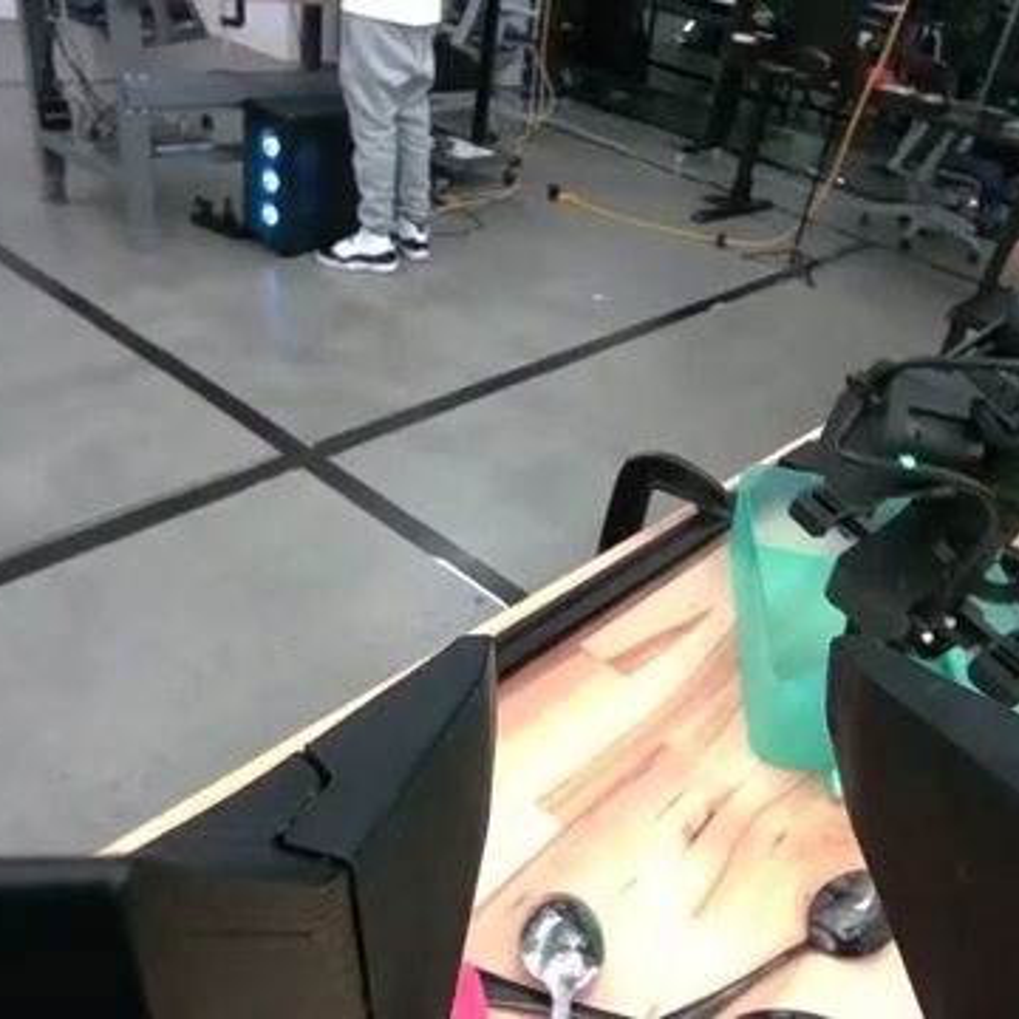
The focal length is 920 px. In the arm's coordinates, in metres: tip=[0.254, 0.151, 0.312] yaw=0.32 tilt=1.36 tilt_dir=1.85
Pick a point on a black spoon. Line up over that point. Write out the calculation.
Black spoon: at (847, 924)
Spot straight below the gripper: below the image
Offset right in the image ≈ 0.181 m
Offset up in the image ≈ 0.190 m
Image right, in the arm's axes = (cos(yaw), sin(yaw)) = (cos(0.32), sin(0.32)) = (0.949, 0.315)
Image up, in the arm's axes = (-sin(yaw), cos(yaw)) = (-0.315, 0.949)
Move = offset right * image right + offset up * image up = 0.181 * (0.949, 0.315) + 0.190 * (-0.315, 0.949) = (0.112, 0.237) m
Goal = tip + move = (0.254, 0.151) + (0.112, 0.237) = (0.366, 0.388) m
Distance to move = sqrt(0.112^2 + 0.237^2) = 0.262 m
Lined up before the move (within 0.02 m)? 0.262 >= 0.02, so no
